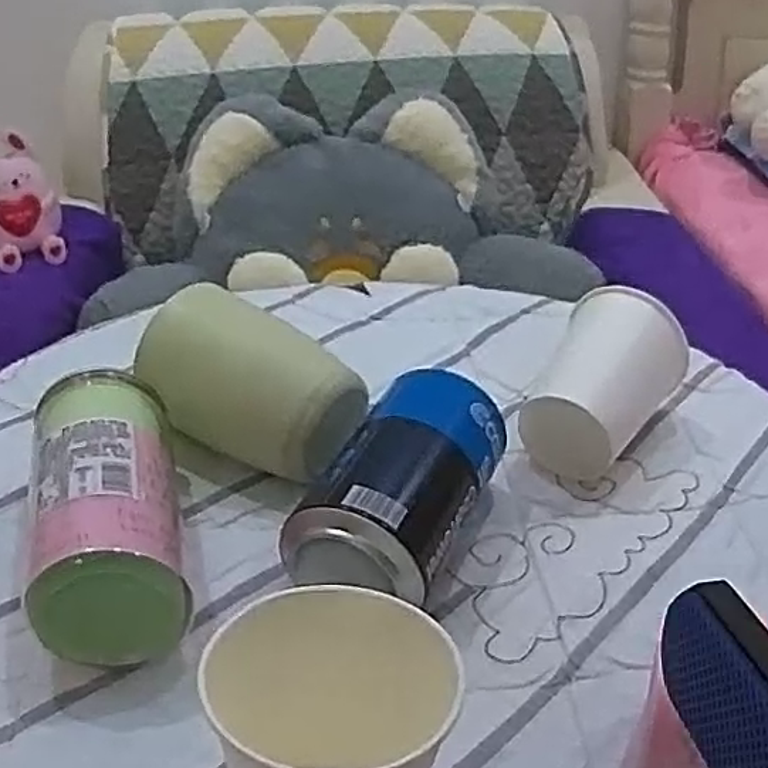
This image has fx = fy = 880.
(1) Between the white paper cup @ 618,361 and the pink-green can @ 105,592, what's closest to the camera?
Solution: the pink-green can
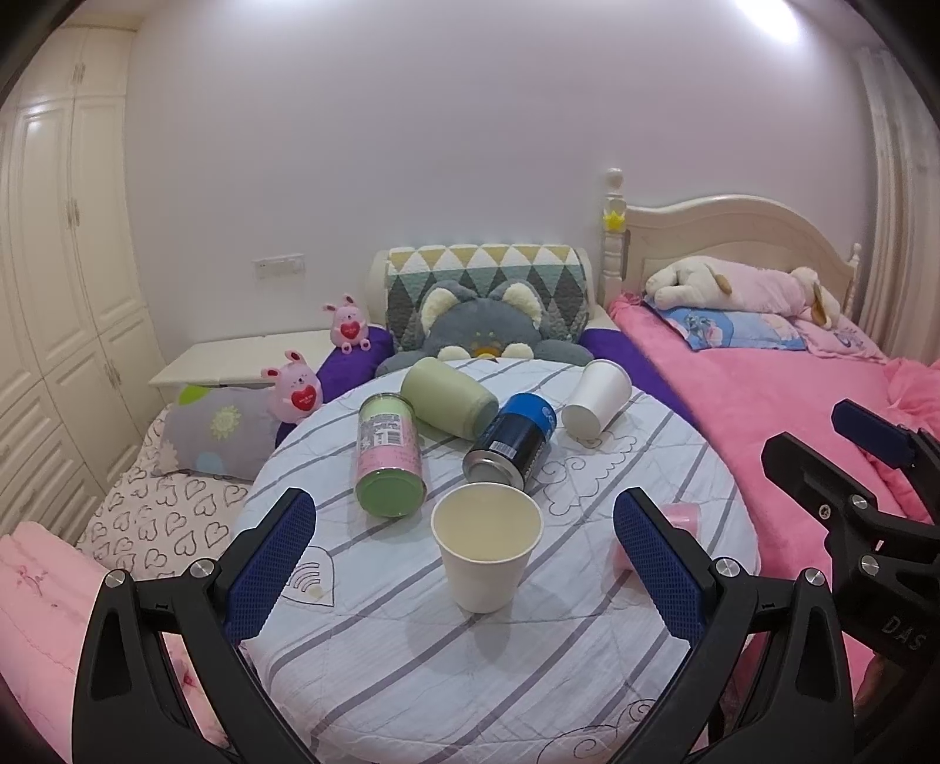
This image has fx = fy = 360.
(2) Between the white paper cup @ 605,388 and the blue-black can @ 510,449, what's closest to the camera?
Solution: the blue-black can
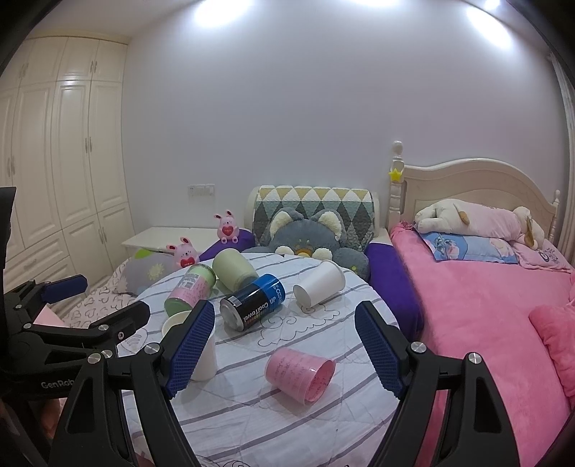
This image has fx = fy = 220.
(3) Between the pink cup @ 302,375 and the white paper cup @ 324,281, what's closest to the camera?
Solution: the pink cup
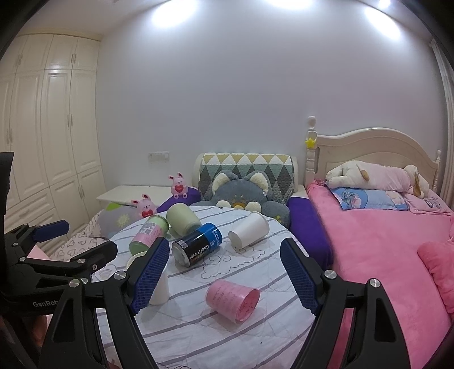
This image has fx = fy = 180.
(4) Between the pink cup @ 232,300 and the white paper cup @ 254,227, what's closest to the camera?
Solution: the pink cup
